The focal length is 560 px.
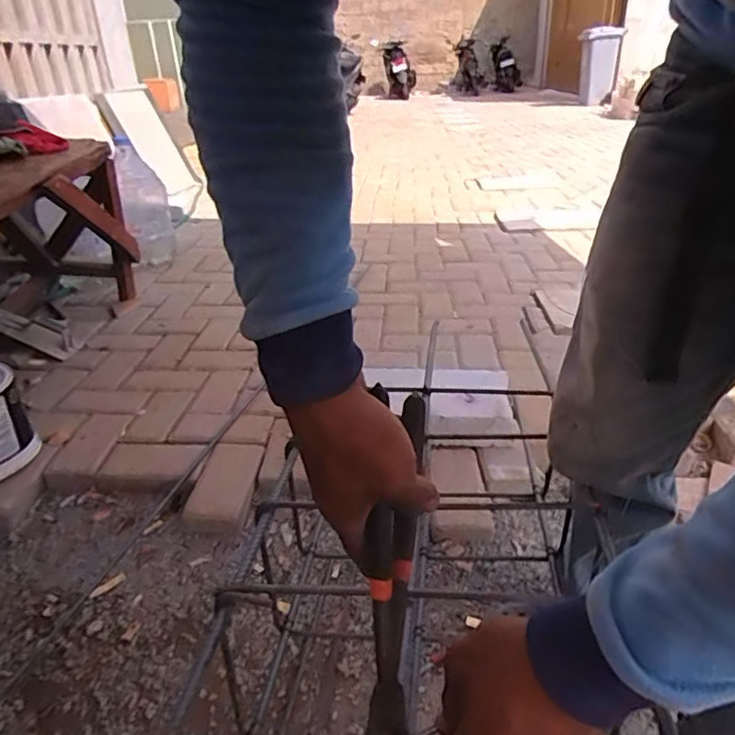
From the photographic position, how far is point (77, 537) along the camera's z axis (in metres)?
1.01

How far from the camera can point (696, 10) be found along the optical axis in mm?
405

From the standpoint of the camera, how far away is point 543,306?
173.7cm

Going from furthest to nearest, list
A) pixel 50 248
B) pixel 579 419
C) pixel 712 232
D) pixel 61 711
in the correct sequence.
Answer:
pixel 50 248, pixel 61 711, pixel 579 419, pixel 712 232

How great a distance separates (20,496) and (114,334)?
65.7 centimetres

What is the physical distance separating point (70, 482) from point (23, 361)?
0.56 metres

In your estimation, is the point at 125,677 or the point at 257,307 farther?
the point at 125,677

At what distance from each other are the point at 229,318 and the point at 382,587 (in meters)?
1.43

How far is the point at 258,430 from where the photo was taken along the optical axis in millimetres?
1185

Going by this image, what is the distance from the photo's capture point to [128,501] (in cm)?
106.3

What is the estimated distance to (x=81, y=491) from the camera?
3.551 feet

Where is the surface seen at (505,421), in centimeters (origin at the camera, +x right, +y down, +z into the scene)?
(26.8, 10.4, 109.3)

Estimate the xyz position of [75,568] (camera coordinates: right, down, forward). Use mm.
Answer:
(-494, 341, 955)

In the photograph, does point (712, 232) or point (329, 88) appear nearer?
point (329, 88)

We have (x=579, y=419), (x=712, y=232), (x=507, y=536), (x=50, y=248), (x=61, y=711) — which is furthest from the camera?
(x=50, y=248)

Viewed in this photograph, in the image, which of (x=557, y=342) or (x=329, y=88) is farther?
(x=557, y=342)

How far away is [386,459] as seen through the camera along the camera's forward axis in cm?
30.4

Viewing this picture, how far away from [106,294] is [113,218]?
0.882ft

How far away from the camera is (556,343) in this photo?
5.112ft

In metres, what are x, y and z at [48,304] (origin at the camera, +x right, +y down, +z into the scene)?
(-0.998, -0.196, 1.768)

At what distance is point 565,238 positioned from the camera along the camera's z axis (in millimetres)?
2315

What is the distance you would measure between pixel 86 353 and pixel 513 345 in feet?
3.72

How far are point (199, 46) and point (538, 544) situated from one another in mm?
913
